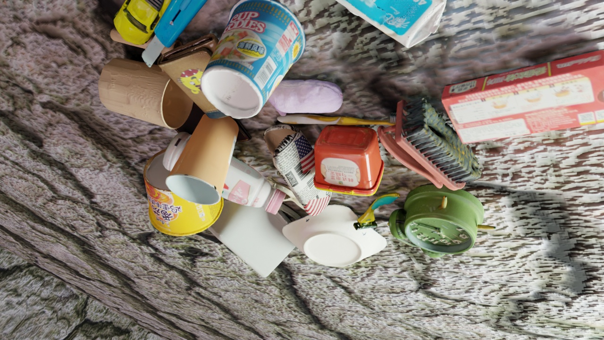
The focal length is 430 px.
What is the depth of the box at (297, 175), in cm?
64.9
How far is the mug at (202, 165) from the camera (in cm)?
62.6
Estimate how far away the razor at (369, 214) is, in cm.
70.6
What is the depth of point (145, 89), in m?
0.561
